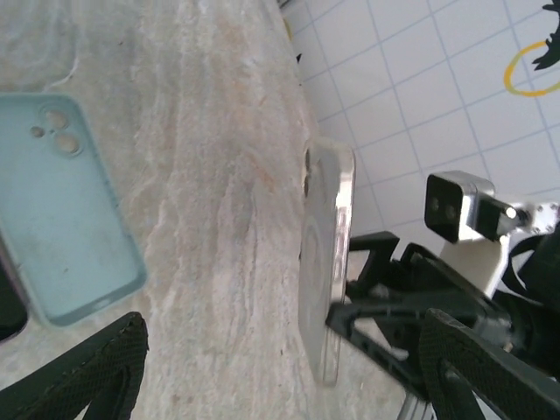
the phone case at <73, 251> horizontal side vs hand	Left
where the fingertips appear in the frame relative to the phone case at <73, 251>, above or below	Below
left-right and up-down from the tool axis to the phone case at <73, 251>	Left 139 millimeters, then down 55 millimeters
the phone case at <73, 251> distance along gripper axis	119 millimeters
